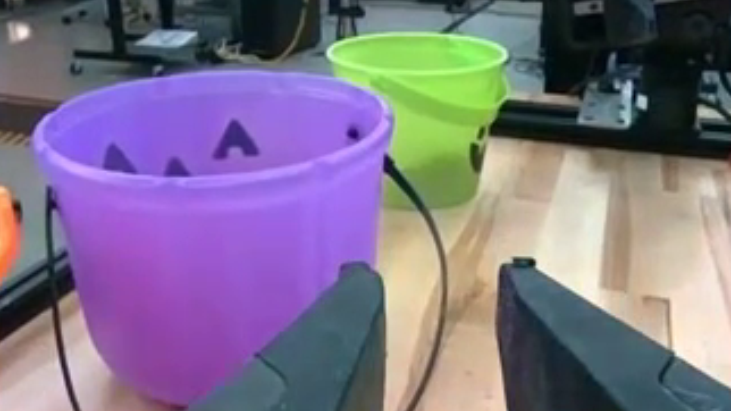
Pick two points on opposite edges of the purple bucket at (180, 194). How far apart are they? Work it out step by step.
Actual size ≈ 14.2 cm
Edges: (74, 267), (380, 175)
Size in pixels = sqrt((380 - 74)^2 + (267 - 175)^2) = 320 px
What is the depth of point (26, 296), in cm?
43.4
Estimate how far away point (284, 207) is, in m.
0.298
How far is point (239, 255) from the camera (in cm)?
30.1
